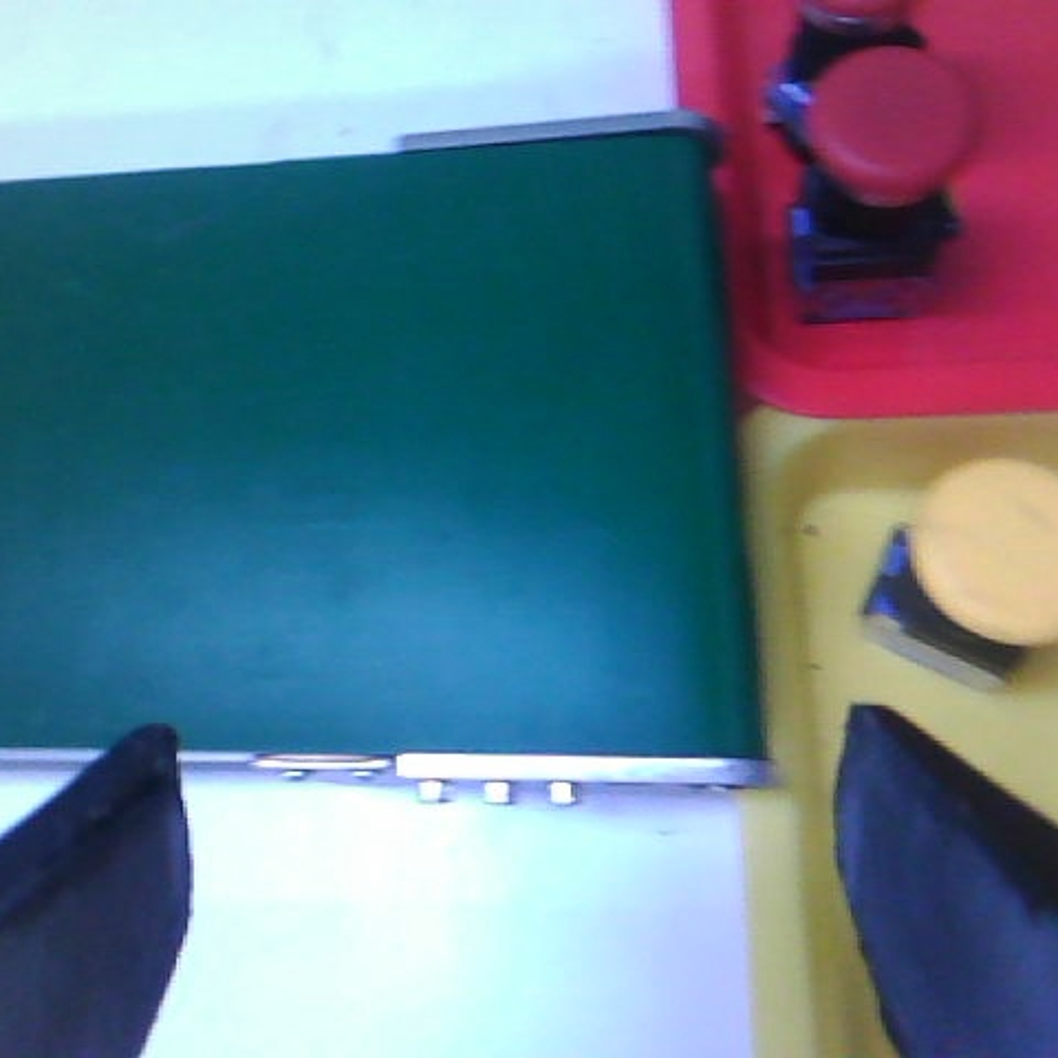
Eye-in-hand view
Input: Tell me how wide the red button located at [891, 120] is.
Output: Edge to edge, the red button located at [891, 120] spans 3.8 cm.
Input: What's the range from the camera to the red button located at [891, 120]?
Output: Measured from the camera, the red button located at [891, 120] is 25.0 cm away.
